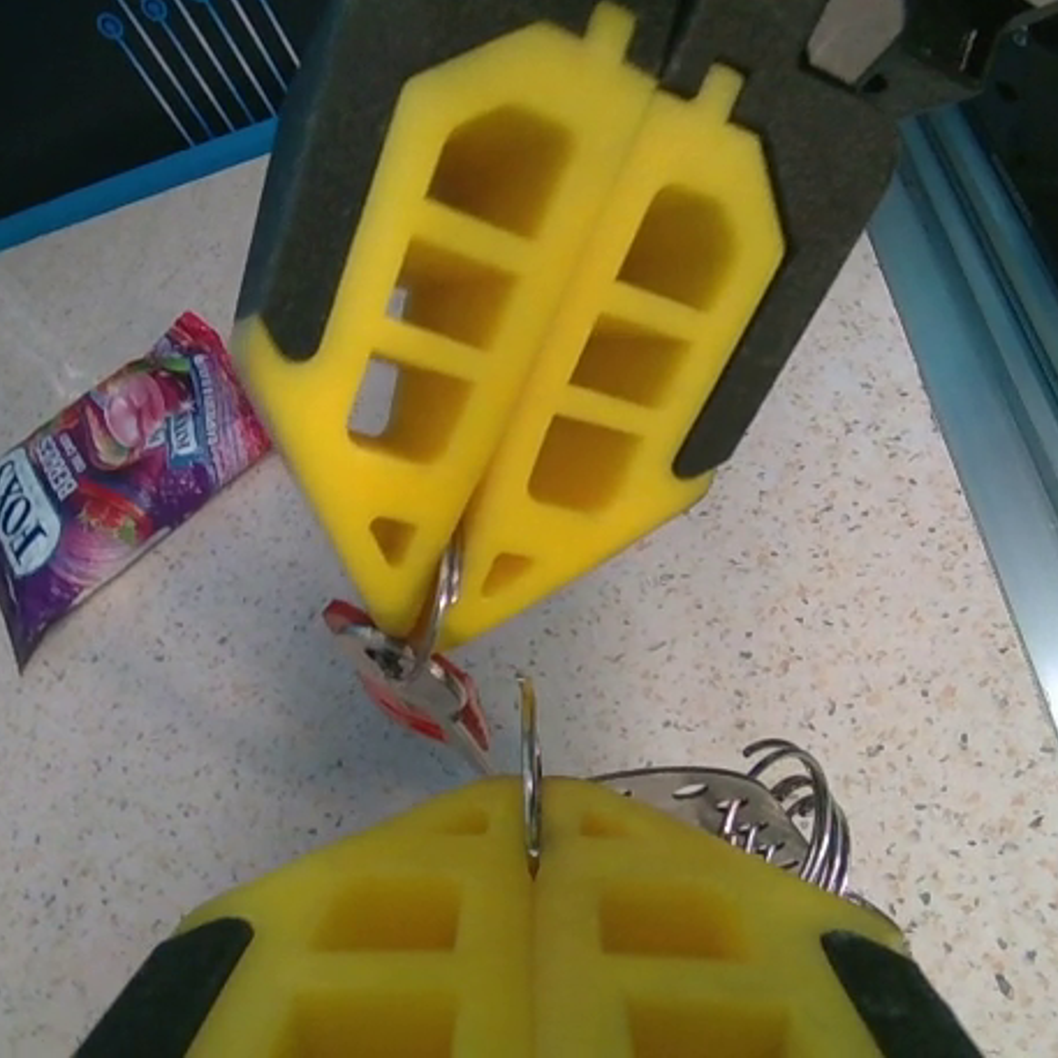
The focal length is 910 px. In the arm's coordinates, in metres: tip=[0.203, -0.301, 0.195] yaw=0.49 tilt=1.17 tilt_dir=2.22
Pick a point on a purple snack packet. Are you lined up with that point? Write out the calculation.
Purple snack packet: at (77, 501)
Spot straight below the gripper: below the picture
Offset right in the picture ≈ -0.279 m
Offset up in the picture ≈ 0.223 m
Picture right, in the arm's axes = (cos(yaw), sin(yaw)) = (cos(0.49), sin(0.49)) = (0.882, 0.471)
Picture up, in the arm's axes = (-sin(yaw), cos(yaw)) = (-0.471, 0.882)
Move = offset right × picture right + offset up × picture up = -0.279 × (0.882, 0.471) + 0.223 × (-0.471, 0.882) = (-0.351, 0.065) m
Target = tip + move = (0.203, -0.301) + (-0.351, 0.065) = (-0.148, -0.236) m
Length of the move = √((-0.351)² + 0.065²) = 0.357 m
Lined up (within 0.02 m)? 0.357 ≥ 0.02, so no
